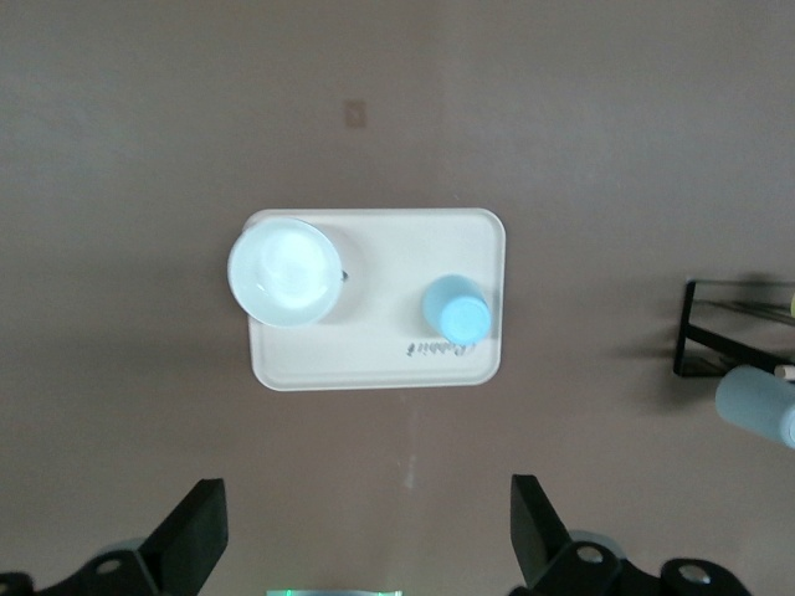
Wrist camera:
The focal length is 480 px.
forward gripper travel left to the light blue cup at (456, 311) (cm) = 35
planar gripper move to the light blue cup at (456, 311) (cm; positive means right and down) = (+7, -2)
